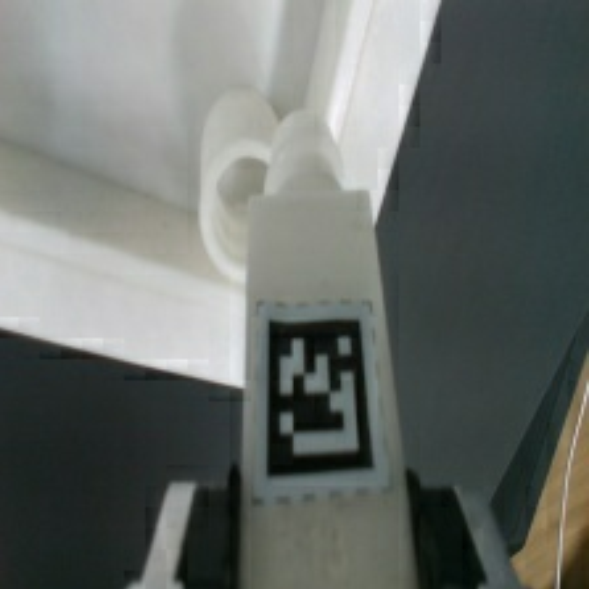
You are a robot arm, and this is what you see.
The distance from the camera to pixel column 38, row 540 is 22 cm.
Looking through the camera, the round socket @ column 241, row 173 is about 16 cm away.
Out of pixel column 22, row 101 and pixel column 204, row 408, the one further from the camera is pixel column 204, row 408.
From the viewpoint of this photo, pixel column 133, row 59 is 15 cm away.
Measured from the camera, pixel column 479, row 239 is 20 cm away.
Between pixel column 125, row 318 and pixel column 458, row 418, the one more in the foreground is pixel column 125, row 318.
